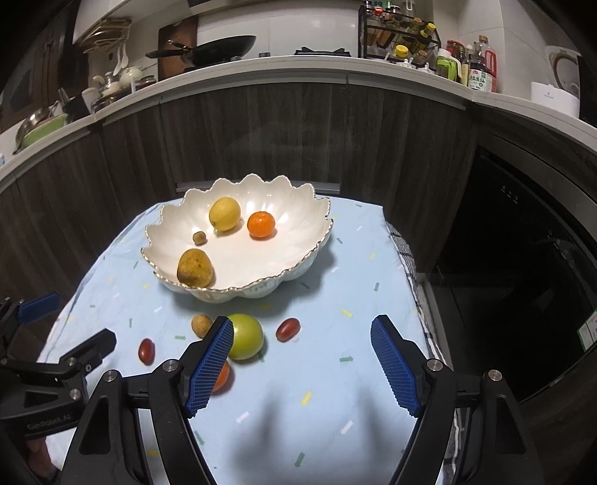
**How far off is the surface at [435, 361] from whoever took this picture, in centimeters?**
Estimated at 7.1cm.

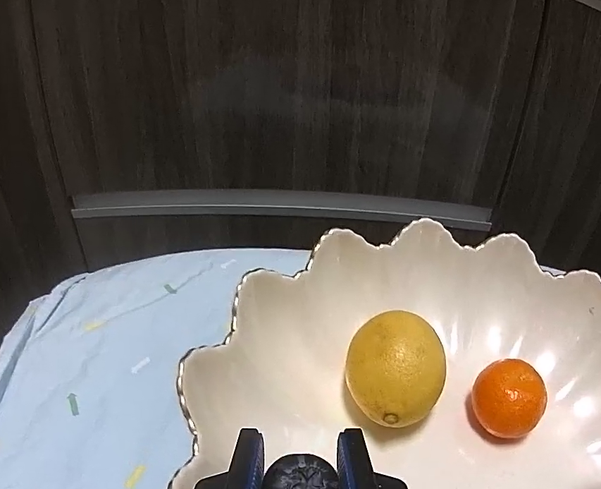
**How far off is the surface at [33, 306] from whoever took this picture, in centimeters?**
Estimated at 29.4cm.

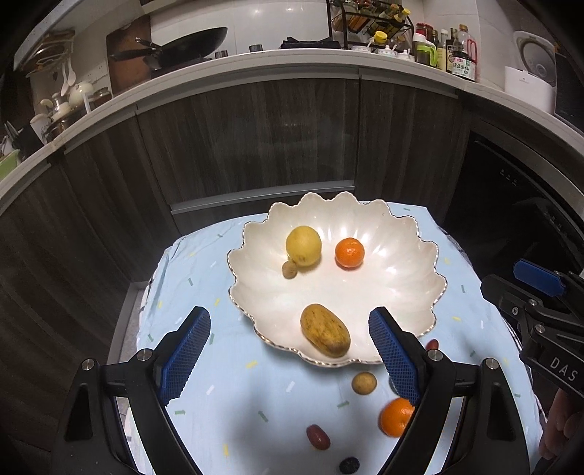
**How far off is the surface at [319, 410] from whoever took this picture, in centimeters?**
Estimated at 19.8cm.

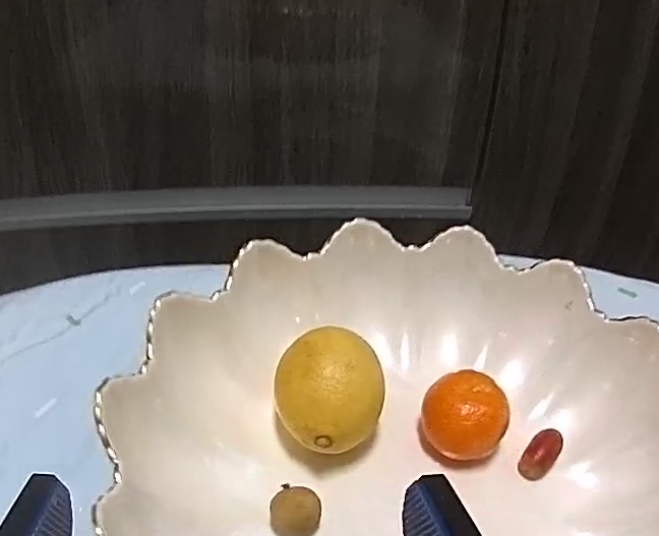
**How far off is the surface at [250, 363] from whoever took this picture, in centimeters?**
Estimated at 31.6cm.

